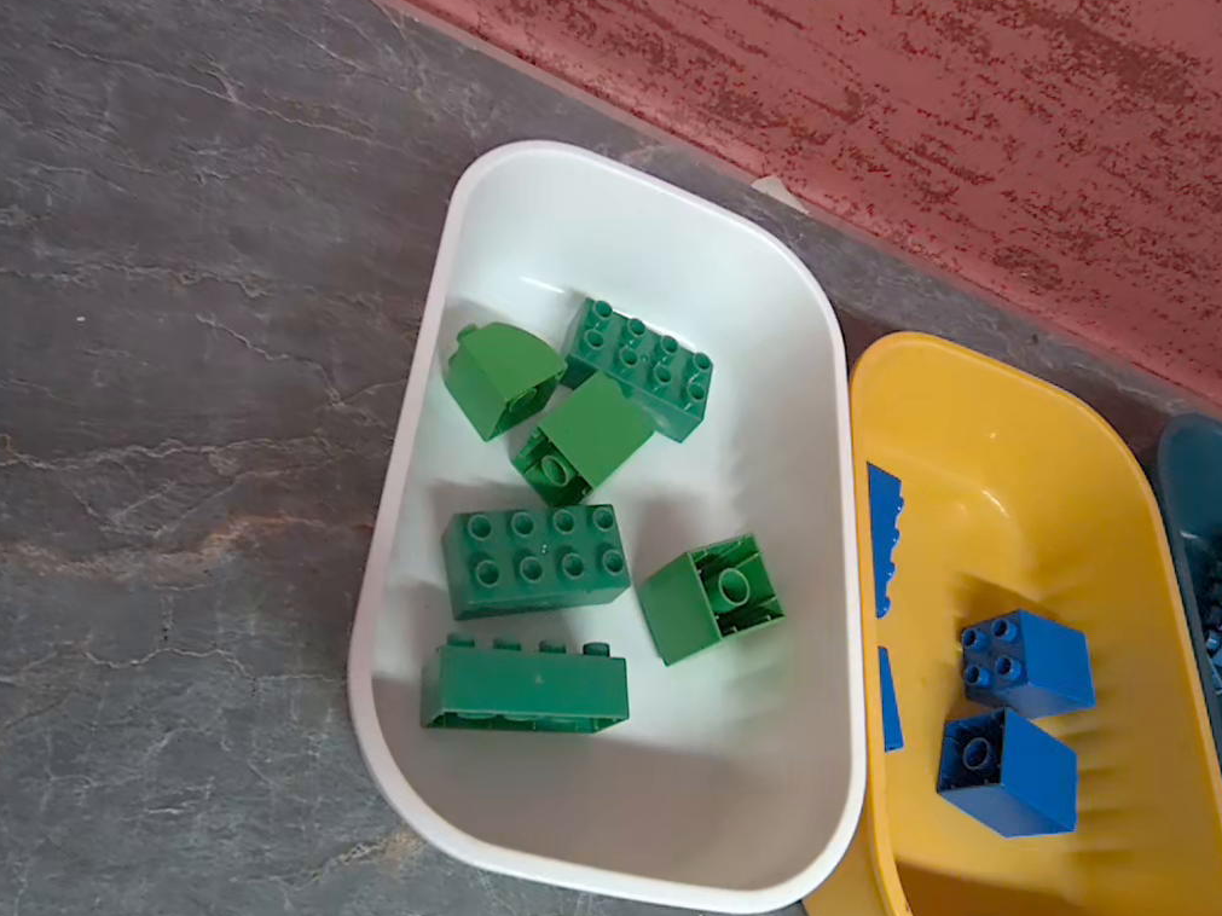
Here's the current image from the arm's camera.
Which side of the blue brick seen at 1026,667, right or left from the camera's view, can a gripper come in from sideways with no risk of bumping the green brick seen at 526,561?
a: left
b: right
b
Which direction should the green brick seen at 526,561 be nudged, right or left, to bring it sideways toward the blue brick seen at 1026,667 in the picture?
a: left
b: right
b
